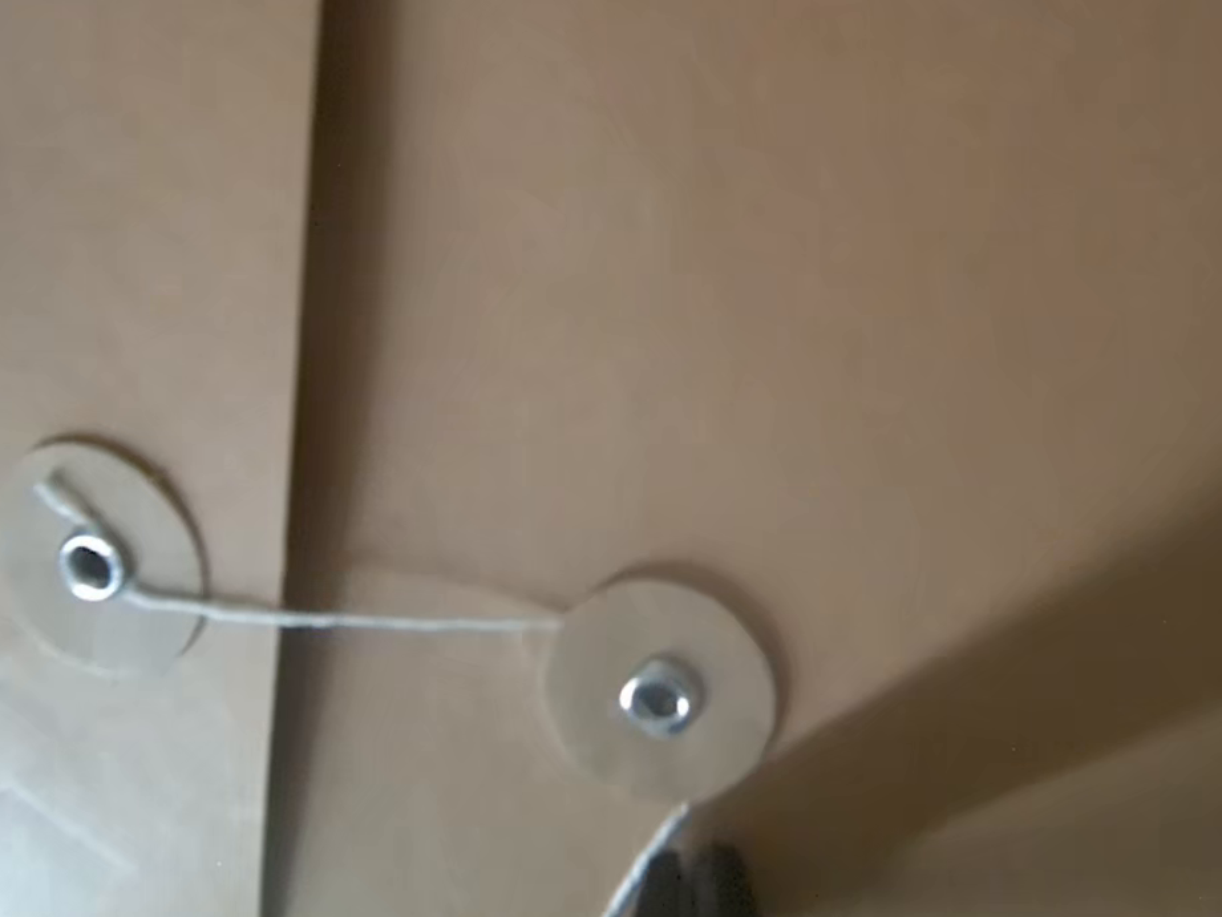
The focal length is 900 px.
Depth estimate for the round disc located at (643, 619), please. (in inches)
3.4 inches
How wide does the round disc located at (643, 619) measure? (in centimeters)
2.3 centimeters
